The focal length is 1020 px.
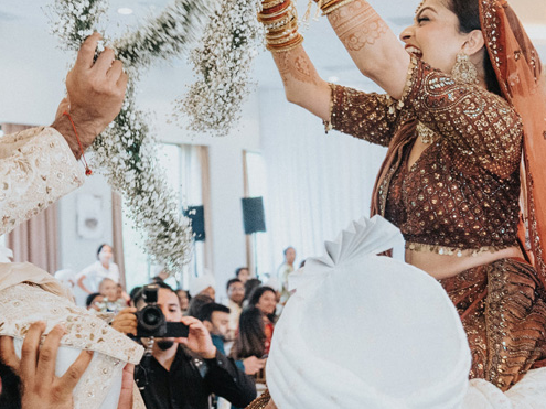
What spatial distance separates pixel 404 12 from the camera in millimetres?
11190

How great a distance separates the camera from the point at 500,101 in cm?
205

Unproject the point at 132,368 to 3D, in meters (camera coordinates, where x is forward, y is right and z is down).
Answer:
(1.67, -0.23, 0.27)

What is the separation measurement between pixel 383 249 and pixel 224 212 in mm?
14223

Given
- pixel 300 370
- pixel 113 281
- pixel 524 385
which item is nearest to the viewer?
pixel 300 370

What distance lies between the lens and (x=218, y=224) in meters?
15.3

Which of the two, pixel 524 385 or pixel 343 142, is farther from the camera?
pixel 343 142

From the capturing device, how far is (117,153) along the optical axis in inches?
89.5

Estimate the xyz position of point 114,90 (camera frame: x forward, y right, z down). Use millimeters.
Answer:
(1732, -273, -195)

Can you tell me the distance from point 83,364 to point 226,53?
874 millimetres

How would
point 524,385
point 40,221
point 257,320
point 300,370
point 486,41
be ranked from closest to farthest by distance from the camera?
point 300,370 → point 524,385 → point 486,41 → point 257,320 → point 40,221

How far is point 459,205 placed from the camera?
83.2 inches

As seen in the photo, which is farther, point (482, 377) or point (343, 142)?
point (343, 142)

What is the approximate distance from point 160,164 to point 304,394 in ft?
3.94

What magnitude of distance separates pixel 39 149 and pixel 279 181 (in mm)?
15772

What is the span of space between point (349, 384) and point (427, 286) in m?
0.20

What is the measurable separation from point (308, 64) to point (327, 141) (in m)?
15.0

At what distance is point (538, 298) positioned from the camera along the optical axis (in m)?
2.05

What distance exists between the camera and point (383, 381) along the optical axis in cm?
129

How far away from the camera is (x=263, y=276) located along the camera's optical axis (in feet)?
57.4

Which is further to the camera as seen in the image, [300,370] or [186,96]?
[186,96]

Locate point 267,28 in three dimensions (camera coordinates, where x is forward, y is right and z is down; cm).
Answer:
(229, -1, -40)

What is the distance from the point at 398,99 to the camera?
2166 mm
